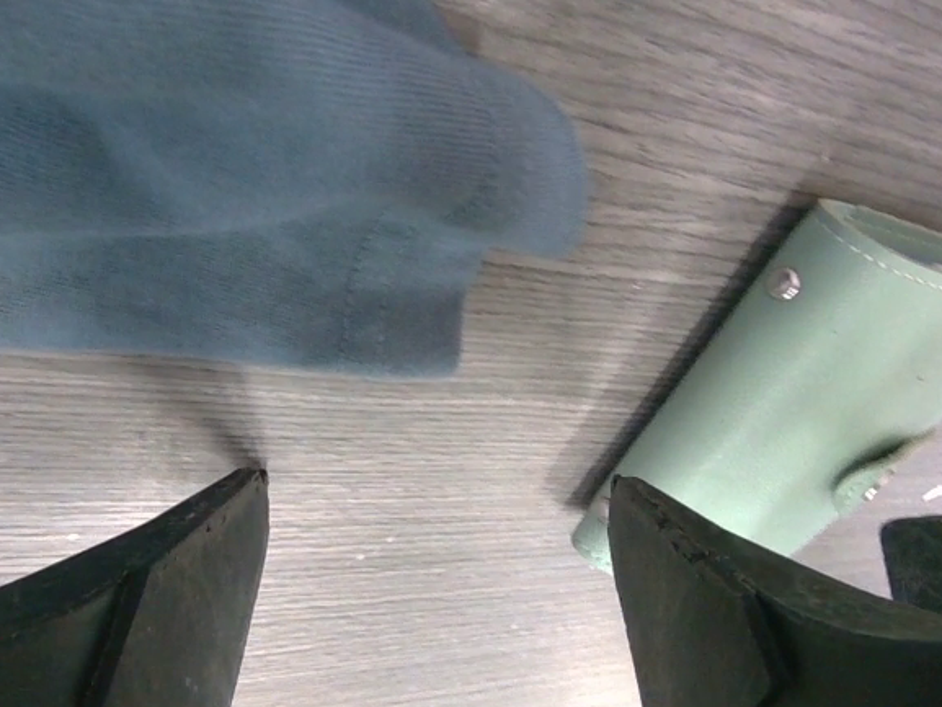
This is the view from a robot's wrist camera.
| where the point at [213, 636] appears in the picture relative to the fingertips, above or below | below |
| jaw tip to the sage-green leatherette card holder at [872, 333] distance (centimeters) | 9.1 |
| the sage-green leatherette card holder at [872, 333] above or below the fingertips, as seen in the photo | above |
